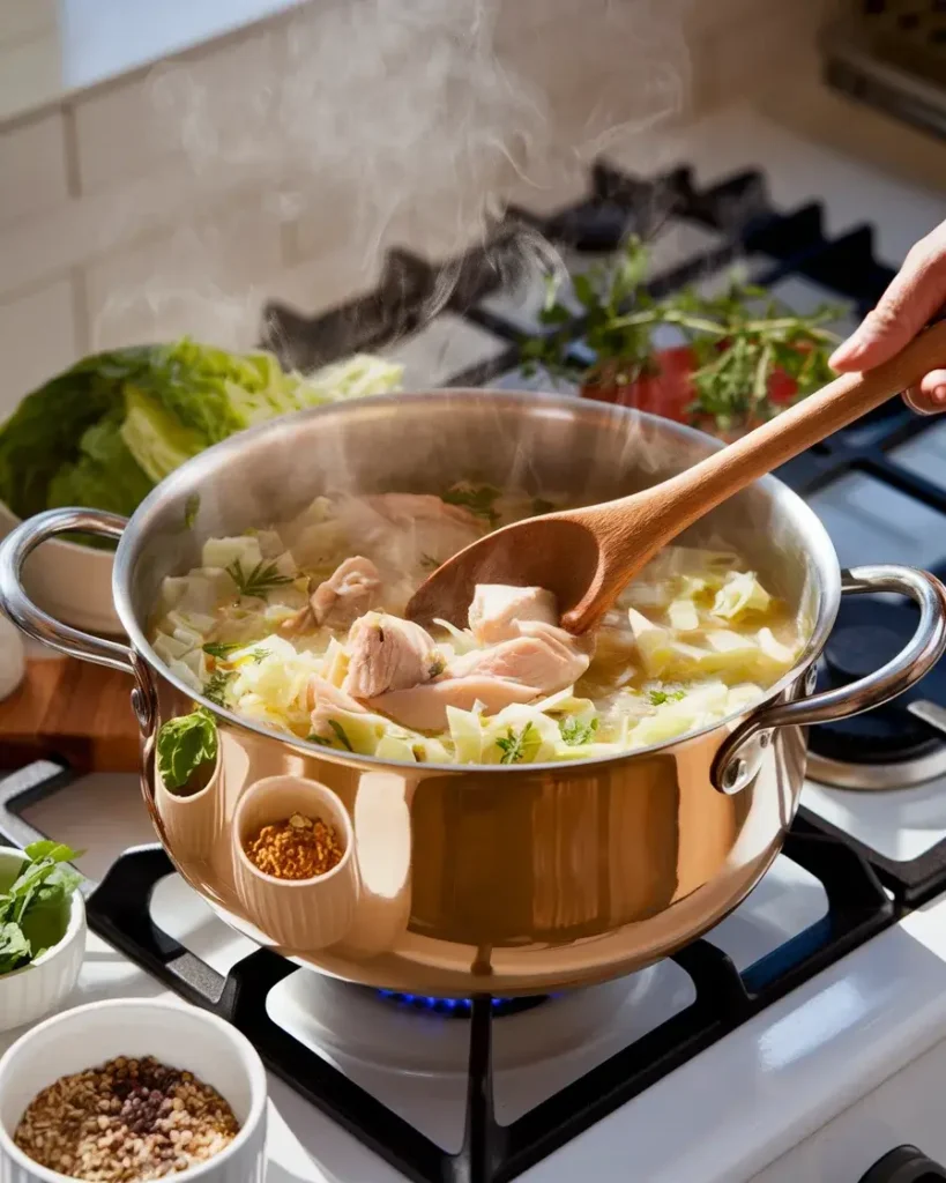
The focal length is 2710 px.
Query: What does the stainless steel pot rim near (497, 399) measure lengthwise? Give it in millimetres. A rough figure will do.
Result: 237 millimetres
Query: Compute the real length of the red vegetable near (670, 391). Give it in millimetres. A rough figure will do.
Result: 87 millimetres
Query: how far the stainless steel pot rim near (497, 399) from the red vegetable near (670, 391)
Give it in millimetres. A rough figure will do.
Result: 207 millimetres
